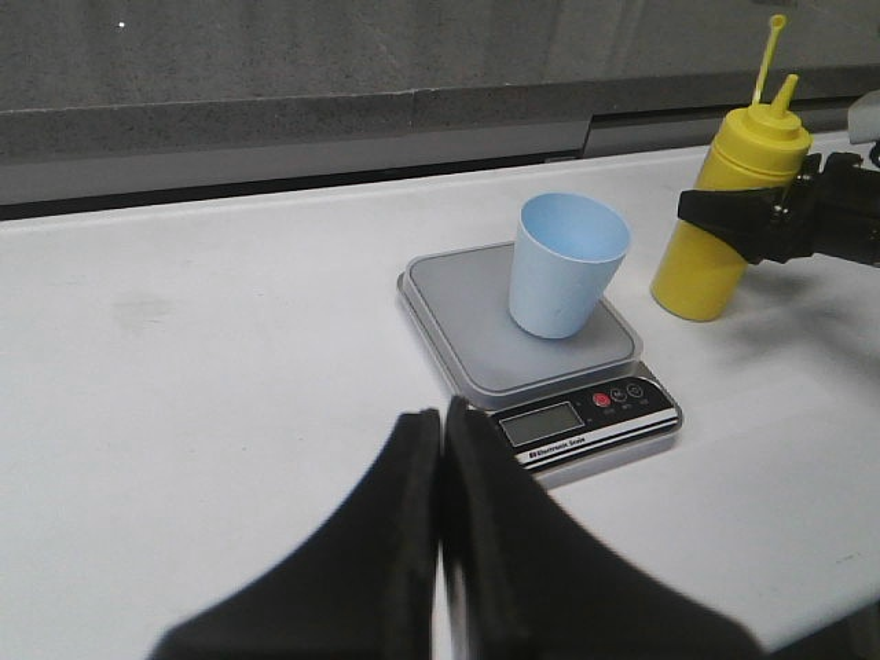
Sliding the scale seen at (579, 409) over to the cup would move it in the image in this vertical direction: up.
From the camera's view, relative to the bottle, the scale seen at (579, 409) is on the left.
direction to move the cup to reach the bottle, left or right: right
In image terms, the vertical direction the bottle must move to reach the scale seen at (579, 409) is down.
